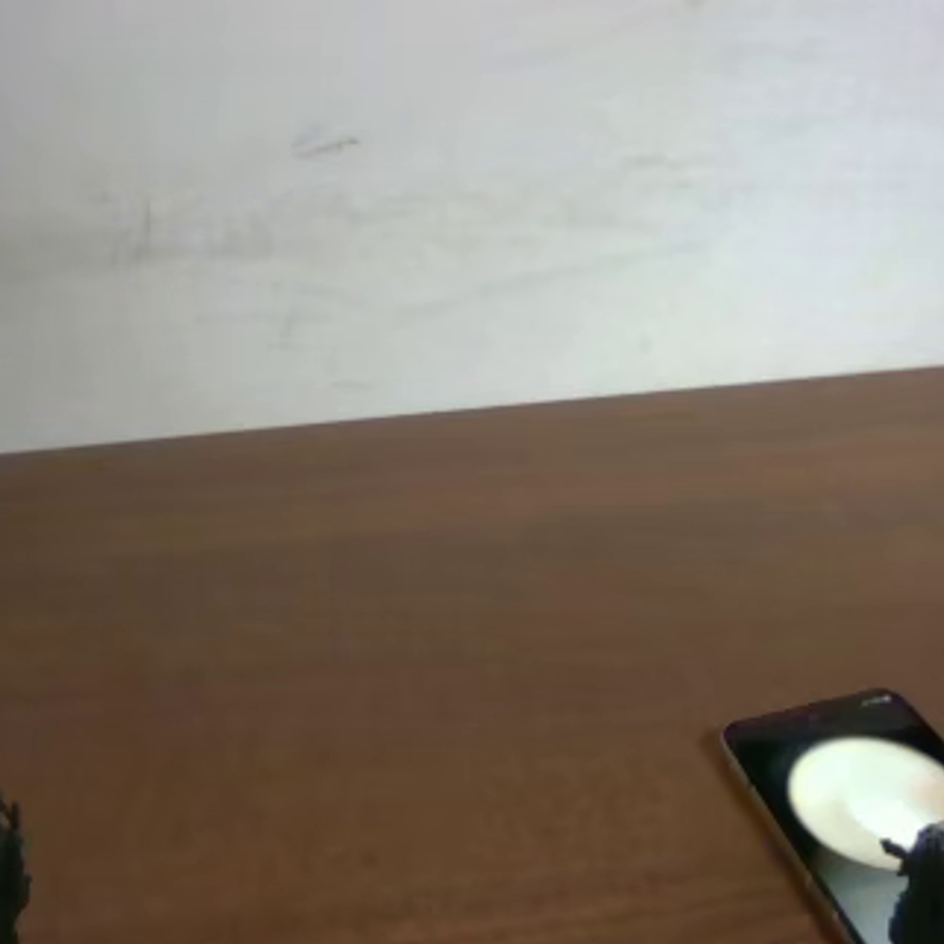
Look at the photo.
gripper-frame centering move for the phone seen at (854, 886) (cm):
11 right, 15 down
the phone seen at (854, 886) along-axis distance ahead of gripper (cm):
14
